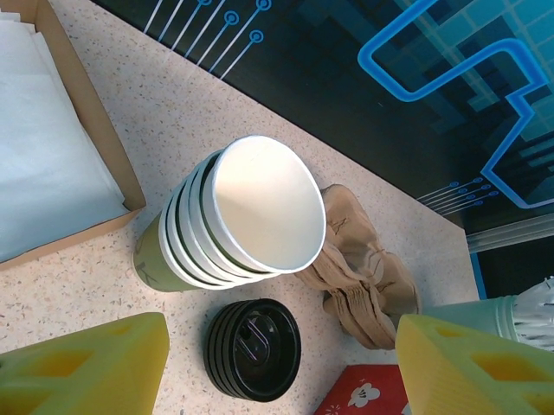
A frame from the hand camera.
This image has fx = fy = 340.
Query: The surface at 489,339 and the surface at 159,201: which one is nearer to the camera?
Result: For the surface at 489,339 versus the surface at 159,201, closer to the camera is the surface at 489,339.
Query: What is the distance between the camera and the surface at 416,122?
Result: In camera coordinates, the surface at 416,122 has a depth of 535 millimeters.
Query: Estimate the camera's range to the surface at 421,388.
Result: From the lens, the surface at 421,388 is about 78 millimeters away.
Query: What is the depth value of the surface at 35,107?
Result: The surface at 35,107 has a depth from the camera of 286 millimeters.
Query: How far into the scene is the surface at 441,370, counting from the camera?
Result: The surface at 441,370 lies at roughly 68 millimeters from the camera.
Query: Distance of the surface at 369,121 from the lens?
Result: The camera sees the surface at 369,121 at a depth of 539 millimeters.
